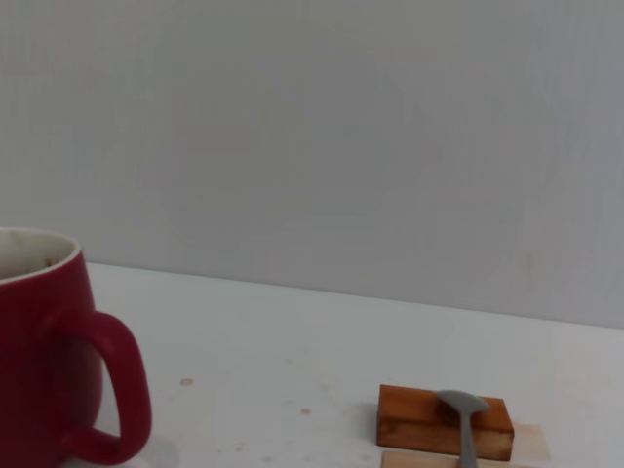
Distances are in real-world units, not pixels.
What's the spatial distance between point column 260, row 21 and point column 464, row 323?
253 millimeters
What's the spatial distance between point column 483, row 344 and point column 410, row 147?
141 millimeters
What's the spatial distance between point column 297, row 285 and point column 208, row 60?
180 millimeters
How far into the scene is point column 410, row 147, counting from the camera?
411 millimeters
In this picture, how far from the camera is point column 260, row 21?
403 millimeters
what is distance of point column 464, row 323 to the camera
422 millimeters
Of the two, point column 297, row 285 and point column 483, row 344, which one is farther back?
point column 297, row 285
